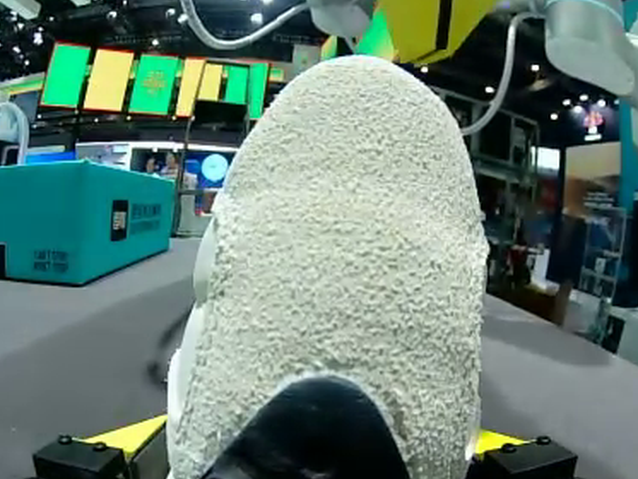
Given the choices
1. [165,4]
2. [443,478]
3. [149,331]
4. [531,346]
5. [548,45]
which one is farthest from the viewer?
[165,4]

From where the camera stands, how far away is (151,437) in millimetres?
81

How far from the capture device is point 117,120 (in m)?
5.12

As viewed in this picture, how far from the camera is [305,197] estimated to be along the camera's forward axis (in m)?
0.07

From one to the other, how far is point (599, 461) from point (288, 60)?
269.85 inches

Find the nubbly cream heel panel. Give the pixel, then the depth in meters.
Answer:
(341, 264), 0.063 meters

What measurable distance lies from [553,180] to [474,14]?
4263mm

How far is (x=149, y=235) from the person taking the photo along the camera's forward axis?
0.56 m

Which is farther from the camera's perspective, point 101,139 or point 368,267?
point 101,139

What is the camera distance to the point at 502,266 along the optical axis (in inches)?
108.62

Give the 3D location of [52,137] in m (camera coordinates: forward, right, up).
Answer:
(4.750, -4.452, 1.925)

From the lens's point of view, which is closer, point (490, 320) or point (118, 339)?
point (118, 339)

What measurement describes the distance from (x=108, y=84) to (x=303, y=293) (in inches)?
262.36

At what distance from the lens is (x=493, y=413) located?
0.576 ft

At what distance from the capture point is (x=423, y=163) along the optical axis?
70mm

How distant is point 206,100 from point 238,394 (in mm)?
2525

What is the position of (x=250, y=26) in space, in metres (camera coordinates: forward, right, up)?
(5.382, -1.145, 3.704)

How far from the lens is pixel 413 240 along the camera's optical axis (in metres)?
0.06
